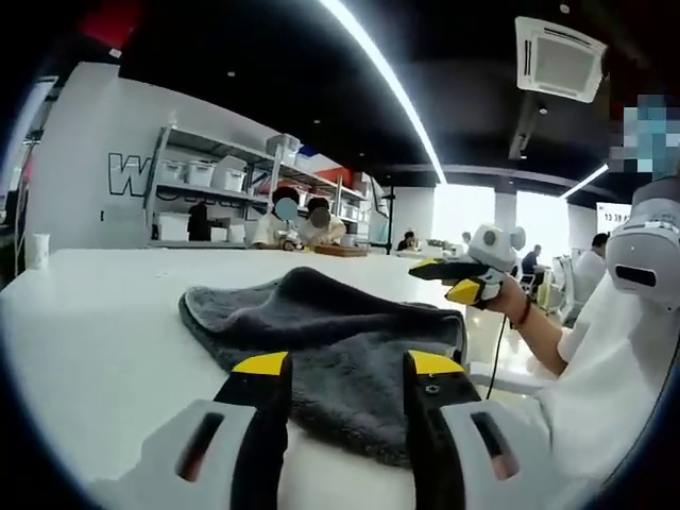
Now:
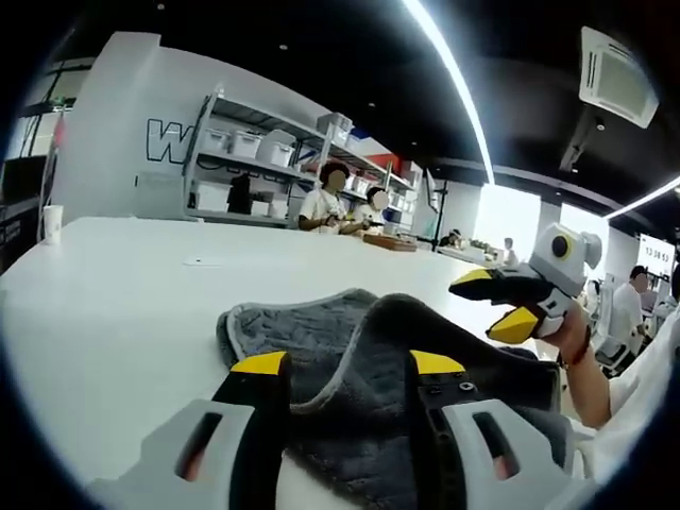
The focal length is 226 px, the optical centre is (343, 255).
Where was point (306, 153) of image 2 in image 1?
[258, 176]
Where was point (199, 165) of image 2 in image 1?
[158, 196]
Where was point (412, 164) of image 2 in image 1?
[363, 174]
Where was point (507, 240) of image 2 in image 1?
[465, 235]
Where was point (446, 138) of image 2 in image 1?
[393, 145]
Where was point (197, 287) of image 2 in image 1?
[167, 288]
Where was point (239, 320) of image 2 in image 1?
[193, 295]
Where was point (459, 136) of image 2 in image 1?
[405, 142]
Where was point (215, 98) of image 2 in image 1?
[169, 129]
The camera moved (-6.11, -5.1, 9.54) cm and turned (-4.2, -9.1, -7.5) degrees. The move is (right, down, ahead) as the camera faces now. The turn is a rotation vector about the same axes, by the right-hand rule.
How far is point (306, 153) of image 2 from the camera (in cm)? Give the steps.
In image 1: (258, 176)
Lens distortion: too large to triangulate
Depth ≈ 303.7 cm
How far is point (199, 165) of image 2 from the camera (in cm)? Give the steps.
In image 1: (158, 196)
Lens distortion: too large to triangulate
Depth ≈ 205.7 cm
